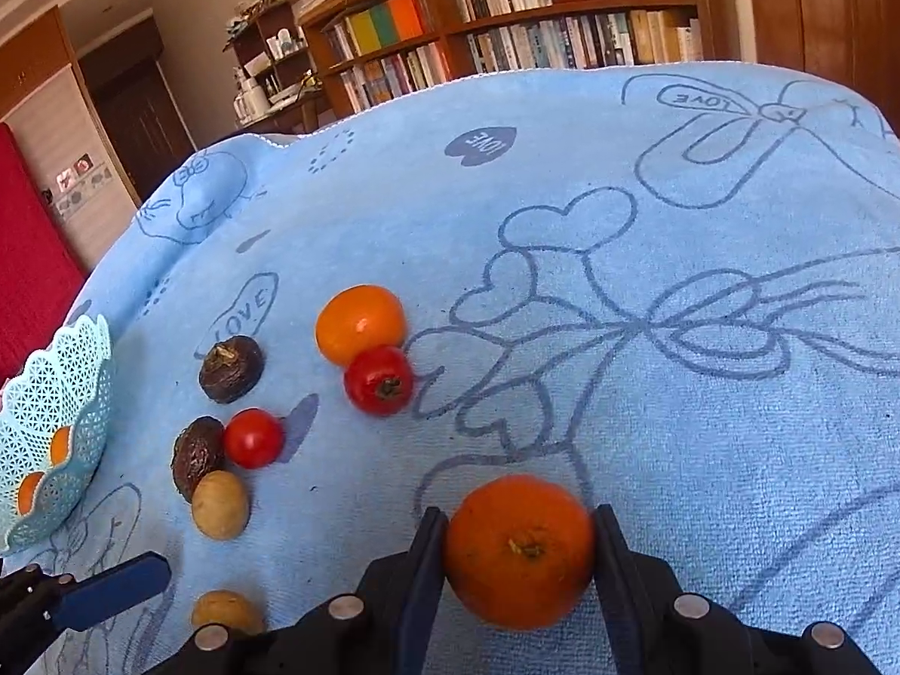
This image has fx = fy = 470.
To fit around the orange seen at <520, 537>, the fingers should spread 3.6 centimetres.
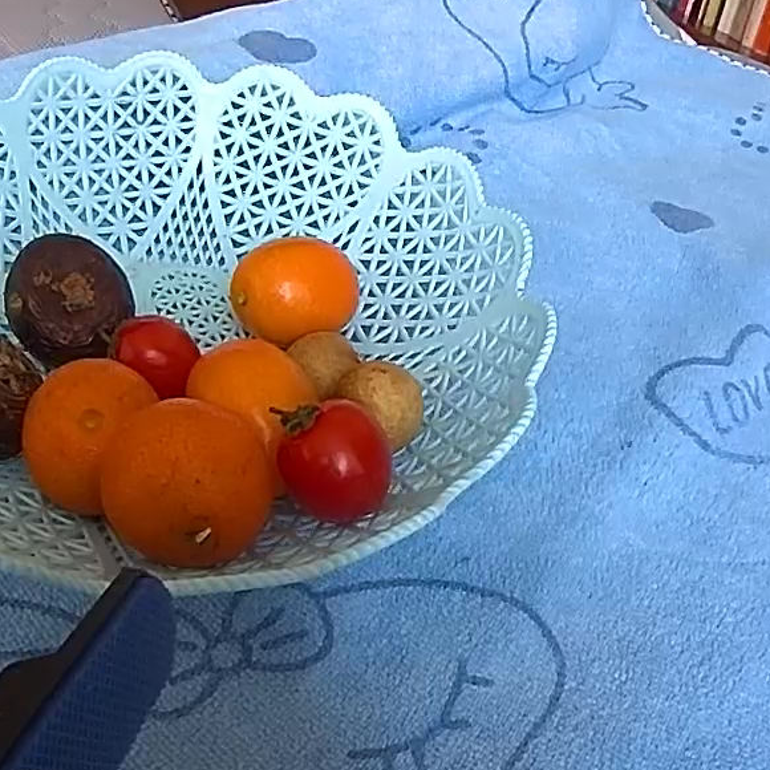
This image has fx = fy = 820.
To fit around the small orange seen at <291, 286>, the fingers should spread 4.0 centimetres.
